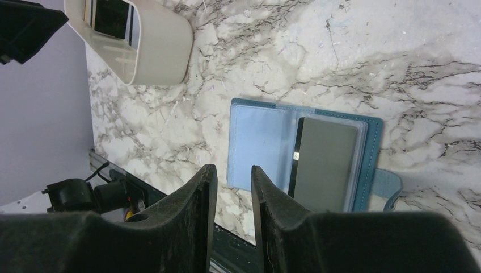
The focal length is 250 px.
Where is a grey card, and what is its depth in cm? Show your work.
Location: (326, 147)
Edges: (295, 162), (350, 170)
Apparent size = √((350 − 295)² + (170 − 162)²) = 56 px
True size ≈ 5.0 cm
Distance = focal length × true size / apparent size = 250 × 5.0 / 56 = 22.3 cm
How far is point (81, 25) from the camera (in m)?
0.486
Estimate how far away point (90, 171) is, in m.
0.781
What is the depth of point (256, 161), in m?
0.265
